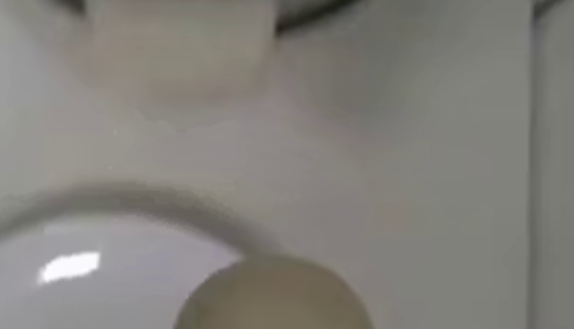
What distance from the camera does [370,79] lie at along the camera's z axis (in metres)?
0.525

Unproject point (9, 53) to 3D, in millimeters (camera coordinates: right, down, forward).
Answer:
(-198, -79, 461)

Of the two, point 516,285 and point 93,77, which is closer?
point 93,77

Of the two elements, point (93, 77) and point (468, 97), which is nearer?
point (93, 77)

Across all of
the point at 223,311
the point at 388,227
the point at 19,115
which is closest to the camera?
the point at 223,311

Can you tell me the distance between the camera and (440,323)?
1.663 feet

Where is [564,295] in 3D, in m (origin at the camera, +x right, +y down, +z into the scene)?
(0.219, 0.105, 0.527)

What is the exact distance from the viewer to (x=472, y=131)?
54.0 centimetres

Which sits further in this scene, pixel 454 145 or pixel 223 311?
pixel 454 145

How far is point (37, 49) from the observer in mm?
466

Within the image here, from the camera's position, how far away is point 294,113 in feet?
1.656

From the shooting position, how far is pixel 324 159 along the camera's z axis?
1.656 ft

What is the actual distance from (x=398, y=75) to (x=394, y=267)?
15.1 centimetres

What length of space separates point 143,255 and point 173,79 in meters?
0.123

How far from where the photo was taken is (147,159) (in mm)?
471

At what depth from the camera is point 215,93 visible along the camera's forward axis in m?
0.491

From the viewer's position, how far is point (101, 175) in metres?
0.461

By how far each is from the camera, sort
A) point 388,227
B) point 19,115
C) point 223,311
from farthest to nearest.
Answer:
point 388,227 > point 19,115 > point 223,311

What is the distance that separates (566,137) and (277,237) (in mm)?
256

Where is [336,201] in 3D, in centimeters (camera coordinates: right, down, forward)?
(3.6, 2.9, 50.2)

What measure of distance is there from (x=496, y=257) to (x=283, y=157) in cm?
18.8

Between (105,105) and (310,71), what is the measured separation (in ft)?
0.514

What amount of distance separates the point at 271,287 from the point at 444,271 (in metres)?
0.320
